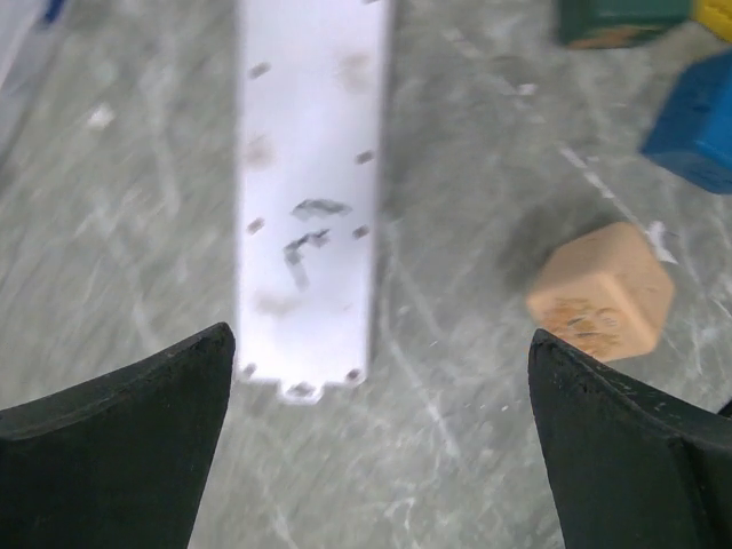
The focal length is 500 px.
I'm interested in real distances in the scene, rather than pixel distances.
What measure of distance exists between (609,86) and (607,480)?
28.1 cm

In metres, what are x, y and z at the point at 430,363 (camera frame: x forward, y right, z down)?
(0.328, 0.044, 0.059)

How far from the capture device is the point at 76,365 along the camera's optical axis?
33.3 cm

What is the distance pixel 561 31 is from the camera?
285mm

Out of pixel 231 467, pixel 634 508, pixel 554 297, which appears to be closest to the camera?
pixel 634 508

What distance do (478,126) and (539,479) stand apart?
24.7cm

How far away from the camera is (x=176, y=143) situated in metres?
0.308

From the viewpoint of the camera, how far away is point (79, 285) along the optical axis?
0.324 meters

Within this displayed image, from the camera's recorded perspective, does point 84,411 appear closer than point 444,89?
Yes

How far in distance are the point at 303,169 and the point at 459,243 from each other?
10.8 cm

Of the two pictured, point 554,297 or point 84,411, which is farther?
point 554,297

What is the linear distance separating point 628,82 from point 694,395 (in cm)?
21.8

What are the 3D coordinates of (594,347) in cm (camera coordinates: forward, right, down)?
(26.7, 12.8, 4.1)

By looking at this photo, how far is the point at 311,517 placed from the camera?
1.146ft

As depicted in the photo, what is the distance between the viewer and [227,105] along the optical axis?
0.996 feet

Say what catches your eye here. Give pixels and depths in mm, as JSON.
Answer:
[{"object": "strip", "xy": [312, 195], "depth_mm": 280}, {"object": "tan cube", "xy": [602, 292], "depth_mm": 244}]

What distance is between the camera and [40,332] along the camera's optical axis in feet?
1.083

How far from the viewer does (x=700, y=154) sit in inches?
9.79
